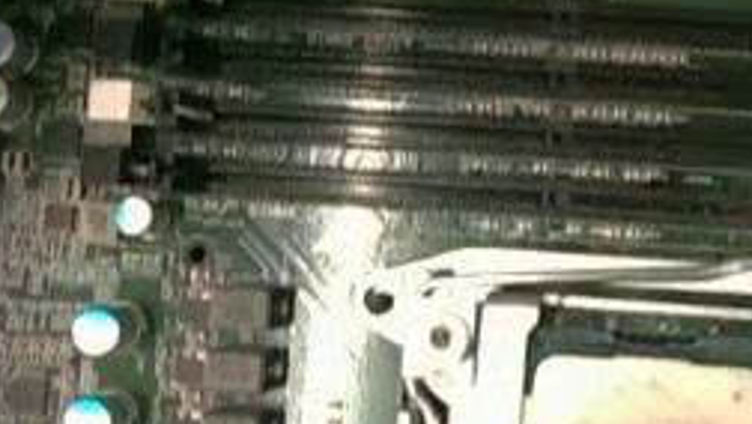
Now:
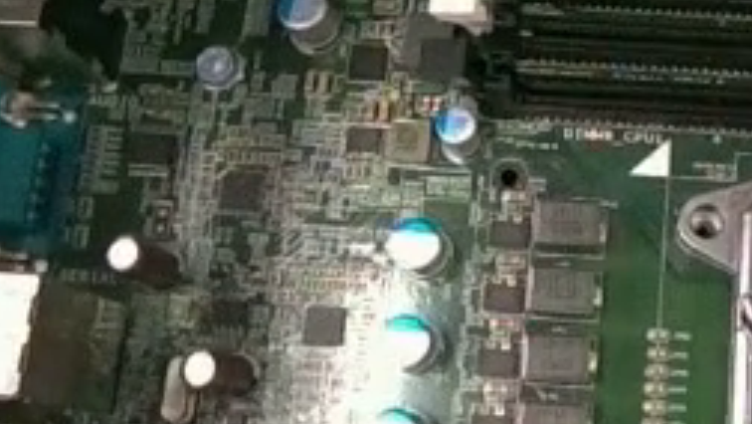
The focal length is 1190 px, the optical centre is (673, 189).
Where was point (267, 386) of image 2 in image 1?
out of view
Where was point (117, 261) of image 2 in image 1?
out of view
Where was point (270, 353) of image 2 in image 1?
out of view
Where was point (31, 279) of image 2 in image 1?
out of view
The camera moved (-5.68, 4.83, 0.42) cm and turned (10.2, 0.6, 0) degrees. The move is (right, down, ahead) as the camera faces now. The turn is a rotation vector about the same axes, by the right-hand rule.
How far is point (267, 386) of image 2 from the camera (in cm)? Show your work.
Same point in image 1: out of view, so can't triangulate
Depth by eye ≈ 18.2 cm
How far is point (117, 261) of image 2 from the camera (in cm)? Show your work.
Same point in image 1: out of view, so can't triangulate
Depth by eye ≈ 17.5 cm
